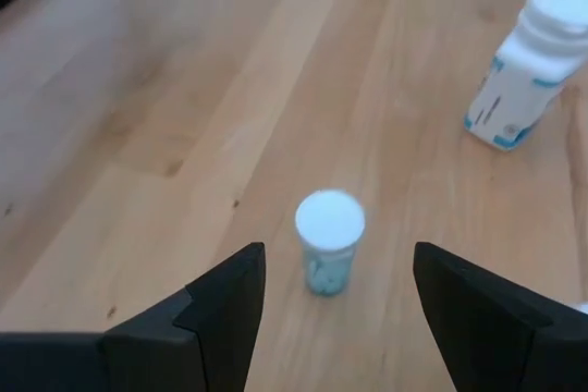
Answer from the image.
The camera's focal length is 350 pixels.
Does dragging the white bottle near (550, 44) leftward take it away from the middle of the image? no
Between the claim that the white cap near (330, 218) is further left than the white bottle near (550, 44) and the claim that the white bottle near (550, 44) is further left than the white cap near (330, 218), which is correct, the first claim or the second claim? the first claim
